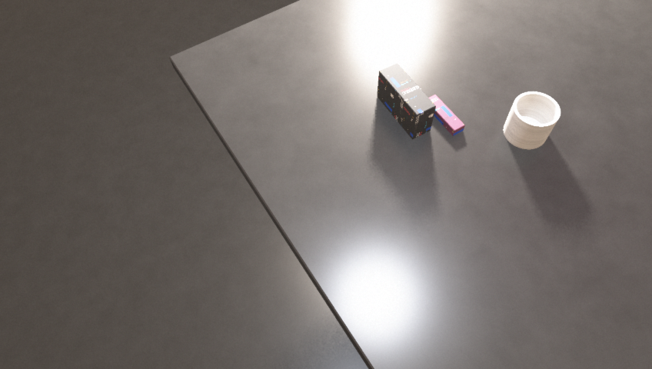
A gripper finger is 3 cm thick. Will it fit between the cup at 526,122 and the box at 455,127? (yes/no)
Yes
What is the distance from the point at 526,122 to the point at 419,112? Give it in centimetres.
15 cm
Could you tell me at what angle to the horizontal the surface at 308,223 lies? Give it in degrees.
0°
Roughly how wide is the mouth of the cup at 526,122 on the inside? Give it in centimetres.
6 cm
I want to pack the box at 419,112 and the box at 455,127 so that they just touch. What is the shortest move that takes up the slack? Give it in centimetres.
2 cm
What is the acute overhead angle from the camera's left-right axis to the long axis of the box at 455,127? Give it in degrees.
60°
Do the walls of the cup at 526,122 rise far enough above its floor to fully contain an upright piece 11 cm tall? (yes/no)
No
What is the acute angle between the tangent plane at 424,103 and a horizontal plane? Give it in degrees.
0°
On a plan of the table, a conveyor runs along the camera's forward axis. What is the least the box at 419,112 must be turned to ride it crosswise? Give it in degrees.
61°
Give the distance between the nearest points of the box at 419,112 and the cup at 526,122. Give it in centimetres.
11 cm
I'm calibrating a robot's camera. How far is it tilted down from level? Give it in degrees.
58°
